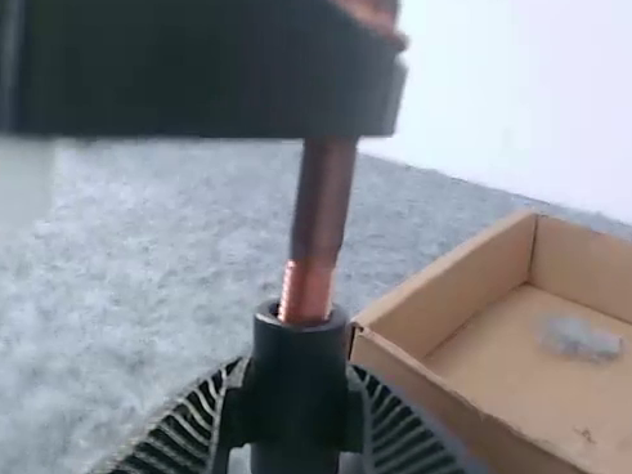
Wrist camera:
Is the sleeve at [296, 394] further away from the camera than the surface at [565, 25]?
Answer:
no
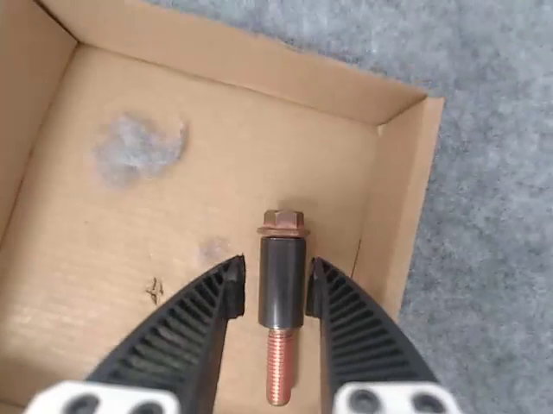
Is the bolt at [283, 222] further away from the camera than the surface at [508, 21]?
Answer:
no
